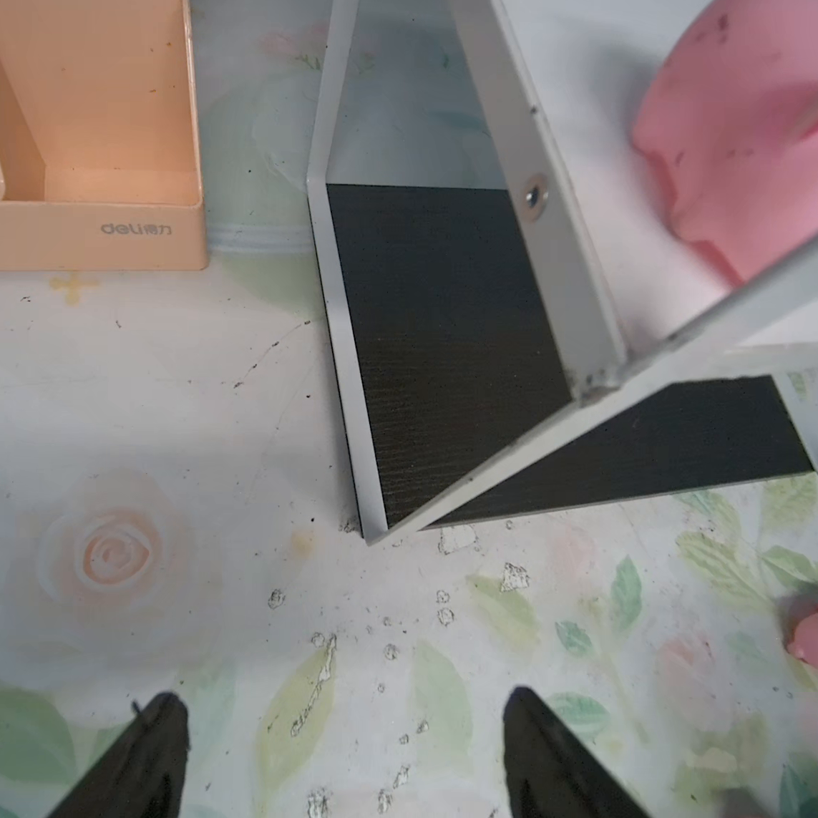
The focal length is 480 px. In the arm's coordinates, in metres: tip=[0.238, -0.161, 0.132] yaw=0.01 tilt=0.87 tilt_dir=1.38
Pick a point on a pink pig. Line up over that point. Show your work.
Pink pig: at (786, 115)
Spot straight below the gripper: (278, 660)
Gap right in the image: about 0.047 m
Gap up in the image: about 0.075 m
Image right, in the arm's axes = (cos(yaw), sin(yaw)) = (cos(0.01), sin(0.01)) = (1.000, 0.010)
Image up, in the arm's axes = (-sin(yaw), cos(yaw)) = (-0.010, 1.000)
Move = gap right * image right + gap up * image up = 0.047 * (1.000, 0.010) + 0.075 * (-0.010, 1.000) = (0.046, 0.075) m
Goal = tip + move = (0.238, -0.161) + (0.046, 0.075) = (0.284, -0.086) m
Distance to move = sqrt(0.046^2 + 0.075^2) = 0.088 m
Lined up before the move (within 0.02 m)? 0.088 >= 0.02, so no
